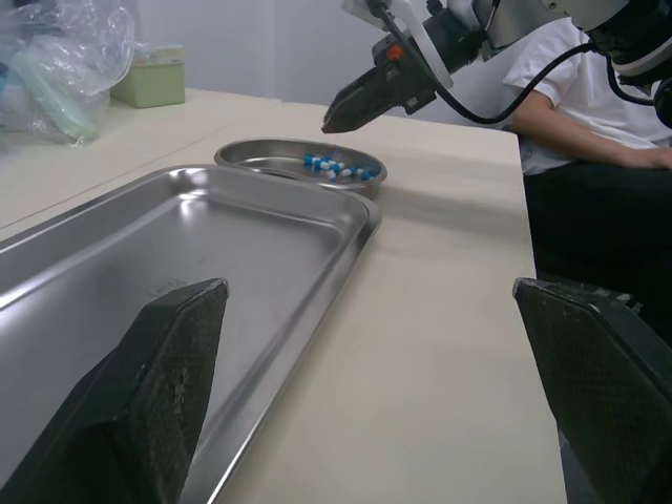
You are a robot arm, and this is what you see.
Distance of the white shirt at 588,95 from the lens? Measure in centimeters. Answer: Roughly 94.2 cm.
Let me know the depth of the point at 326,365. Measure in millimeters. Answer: It's about 215 mm away.
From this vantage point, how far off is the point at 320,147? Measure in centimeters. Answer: I'd estimate 47.0 cm.
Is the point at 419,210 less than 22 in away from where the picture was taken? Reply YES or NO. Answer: YES
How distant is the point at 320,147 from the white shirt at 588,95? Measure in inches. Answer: Estimated: 31.4 in.
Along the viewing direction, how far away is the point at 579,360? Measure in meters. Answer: 0.076 m.
